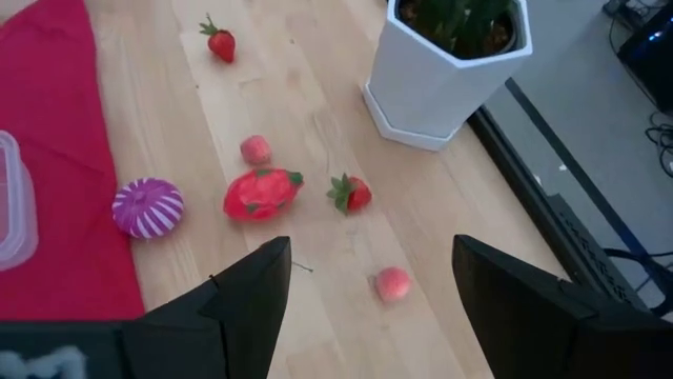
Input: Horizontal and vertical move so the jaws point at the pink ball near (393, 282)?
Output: 1.5 inches to the right / 5.1 inches down
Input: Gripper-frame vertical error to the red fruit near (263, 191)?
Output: 2.0 inches down
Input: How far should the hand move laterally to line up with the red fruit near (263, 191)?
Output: 3.0 inches to the left
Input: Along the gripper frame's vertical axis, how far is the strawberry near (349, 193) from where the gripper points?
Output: 2.5 inches down
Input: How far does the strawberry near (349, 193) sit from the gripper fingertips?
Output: approx. 8.8 inches
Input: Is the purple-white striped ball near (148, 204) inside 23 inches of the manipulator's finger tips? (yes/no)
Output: yes
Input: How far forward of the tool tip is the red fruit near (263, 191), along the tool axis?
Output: approx. 7.4 inches
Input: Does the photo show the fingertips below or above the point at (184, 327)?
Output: above
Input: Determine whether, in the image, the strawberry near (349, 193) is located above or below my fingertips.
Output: above
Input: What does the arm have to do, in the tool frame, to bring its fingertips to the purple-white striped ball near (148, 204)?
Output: 6.7 inches to the left / 2.1 inches down / 6.5 inches forward
